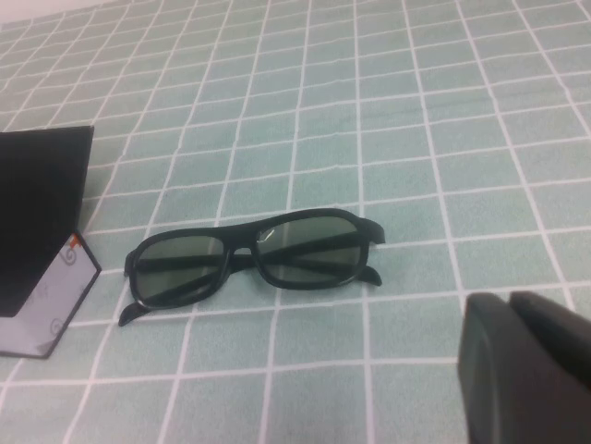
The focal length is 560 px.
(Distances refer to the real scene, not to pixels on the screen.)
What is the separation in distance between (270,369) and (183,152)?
0.22 metres

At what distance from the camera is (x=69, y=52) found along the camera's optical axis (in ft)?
2.11

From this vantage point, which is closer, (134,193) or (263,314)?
(263,314)

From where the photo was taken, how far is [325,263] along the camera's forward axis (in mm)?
322

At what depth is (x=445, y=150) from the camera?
0.38m

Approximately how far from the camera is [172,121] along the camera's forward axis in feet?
1.58

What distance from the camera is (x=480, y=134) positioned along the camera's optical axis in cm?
38.4

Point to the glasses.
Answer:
(254, 254)

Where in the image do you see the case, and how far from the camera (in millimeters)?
(37, 222), 335 millimeters

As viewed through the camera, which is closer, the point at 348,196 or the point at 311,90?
the point at 348,196

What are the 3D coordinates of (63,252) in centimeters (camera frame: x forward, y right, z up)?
(32.6, -13.3, -1.1)

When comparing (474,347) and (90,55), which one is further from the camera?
(90,55)

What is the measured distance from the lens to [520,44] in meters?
0.46

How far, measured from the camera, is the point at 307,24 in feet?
1.87

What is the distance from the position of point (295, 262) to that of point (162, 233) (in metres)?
0.10

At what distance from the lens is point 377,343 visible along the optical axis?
277mm

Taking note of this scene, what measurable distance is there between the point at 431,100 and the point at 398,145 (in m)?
0.06

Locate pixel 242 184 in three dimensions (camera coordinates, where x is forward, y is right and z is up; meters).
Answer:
(0.397, -0.036, 0.035)

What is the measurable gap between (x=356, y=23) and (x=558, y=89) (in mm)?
217
